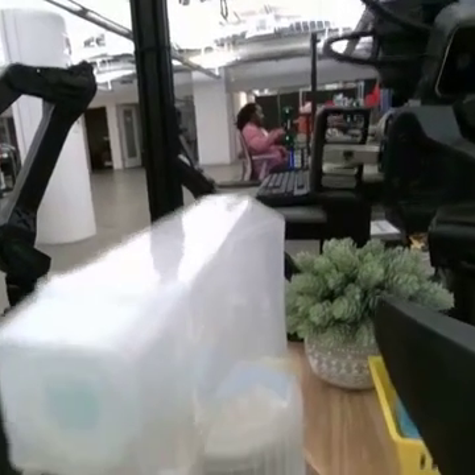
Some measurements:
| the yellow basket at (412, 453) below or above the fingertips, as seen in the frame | below |
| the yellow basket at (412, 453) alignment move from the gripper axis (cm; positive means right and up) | 14.1, -17.9 |
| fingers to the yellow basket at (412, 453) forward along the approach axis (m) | 0.123 |
